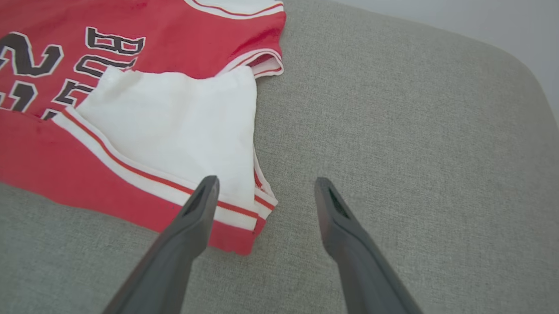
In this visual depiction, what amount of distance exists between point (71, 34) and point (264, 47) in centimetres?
18.2

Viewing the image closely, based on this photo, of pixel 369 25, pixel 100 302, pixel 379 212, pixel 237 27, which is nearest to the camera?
pixel 100 302

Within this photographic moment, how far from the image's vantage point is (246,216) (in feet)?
0.505

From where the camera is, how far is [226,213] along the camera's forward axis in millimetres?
151

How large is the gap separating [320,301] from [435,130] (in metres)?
0.185

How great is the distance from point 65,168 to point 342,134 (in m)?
0.210

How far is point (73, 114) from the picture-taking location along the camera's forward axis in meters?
0.162

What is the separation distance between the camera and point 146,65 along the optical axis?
0.658 ft

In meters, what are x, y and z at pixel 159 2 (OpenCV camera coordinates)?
(-0.120, -0.155, 0.239)

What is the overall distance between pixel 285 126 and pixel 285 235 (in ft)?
0.294

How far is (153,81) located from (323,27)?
195 mm

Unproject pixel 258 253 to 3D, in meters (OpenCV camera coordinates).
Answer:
(-0.015, 0.066, 0.164)

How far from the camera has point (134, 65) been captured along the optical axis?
7.87 inches

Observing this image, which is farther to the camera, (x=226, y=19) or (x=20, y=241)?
(x=226, y=19)

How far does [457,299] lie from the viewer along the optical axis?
0.558 ft

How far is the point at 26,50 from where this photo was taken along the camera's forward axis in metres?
0.204

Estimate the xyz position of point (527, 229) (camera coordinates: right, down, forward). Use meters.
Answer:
(0.213, 0.062, 0.203)

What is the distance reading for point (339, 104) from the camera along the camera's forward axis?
22.7 centimetres

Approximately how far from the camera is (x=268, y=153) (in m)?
0.194

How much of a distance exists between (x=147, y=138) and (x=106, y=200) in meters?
0.051

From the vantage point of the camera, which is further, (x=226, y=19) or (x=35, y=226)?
(x=226, y=19)

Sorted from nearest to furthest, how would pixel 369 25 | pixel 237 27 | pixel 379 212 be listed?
pixel 379 212 → pixel 237 27 → pixel 369 25

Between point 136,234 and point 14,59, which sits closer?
point 136,234
